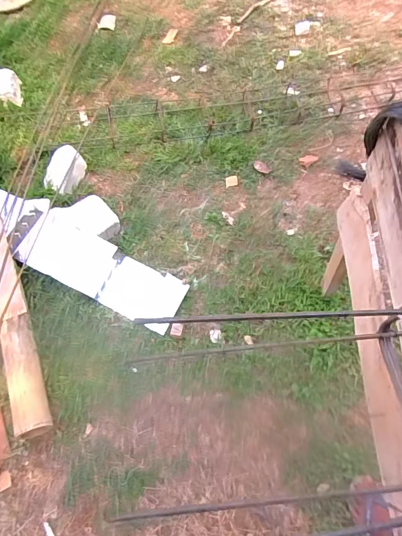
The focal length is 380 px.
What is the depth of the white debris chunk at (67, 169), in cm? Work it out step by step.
Edges: (73, 147), (55, 192)
Actual size ≈ 19.6 cm
Size in the image = √((73 − 55)² + (192 − 147)²) = 48 px
Depth = focal length × actual size ÷ size in the image = 380 × 19.6 ÷ 48 = 155.2 cm
